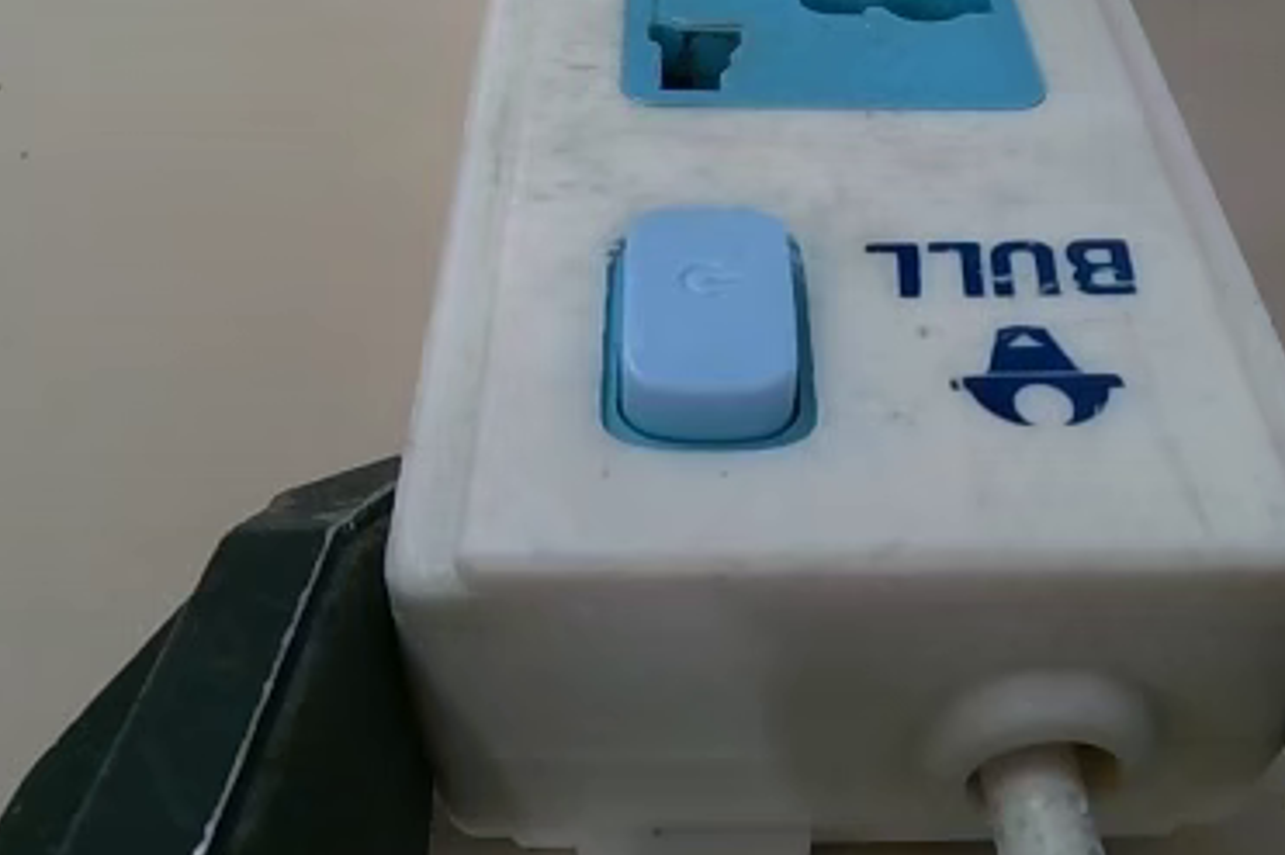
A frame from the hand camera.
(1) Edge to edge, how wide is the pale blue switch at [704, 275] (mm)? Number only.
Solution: 10
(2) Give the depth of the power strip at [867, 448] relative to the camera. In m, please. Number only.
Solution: 0.077
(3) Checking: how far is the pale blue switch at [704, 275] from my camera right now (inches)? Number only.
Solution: 3.2
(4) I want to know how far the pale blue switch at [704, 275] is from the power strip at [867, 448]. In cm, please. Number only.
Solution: 1.4
